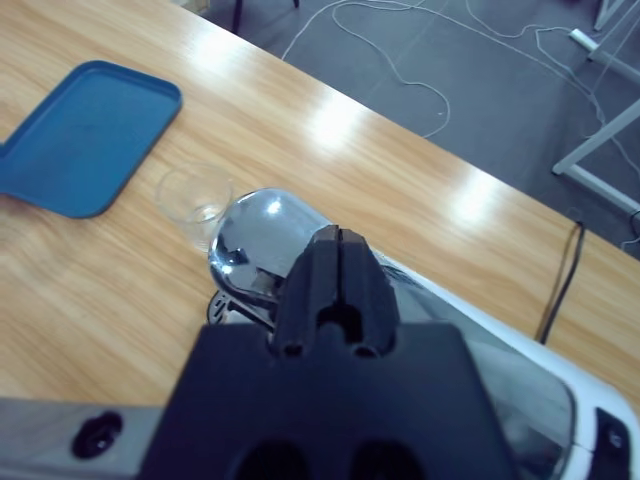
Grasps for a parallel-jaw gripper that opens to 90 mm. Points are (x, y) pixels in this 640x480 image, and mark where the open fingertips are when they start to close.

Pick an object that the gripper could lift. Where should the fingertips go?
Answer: [[556, 271], [573, 283]]

